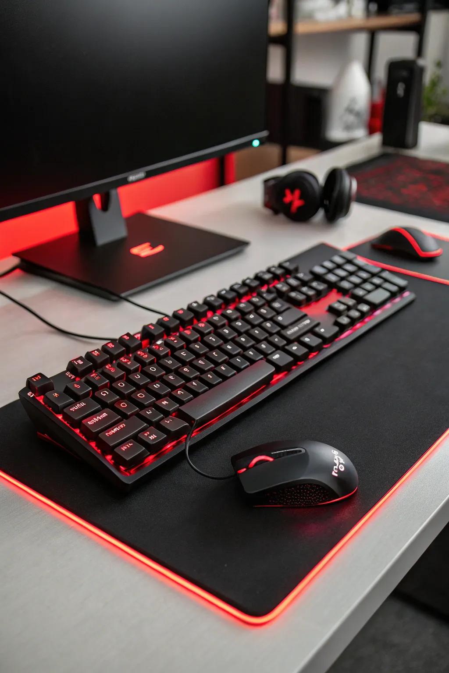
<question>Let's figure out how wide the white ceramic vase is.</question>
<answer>approx. 0.3 ft</answer>
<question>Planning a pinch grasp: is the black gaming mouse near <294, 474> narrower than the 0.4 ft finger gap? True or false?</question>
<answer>true</answer>
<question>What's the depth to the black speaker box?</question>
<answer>approx. 6.2 ft</answer>
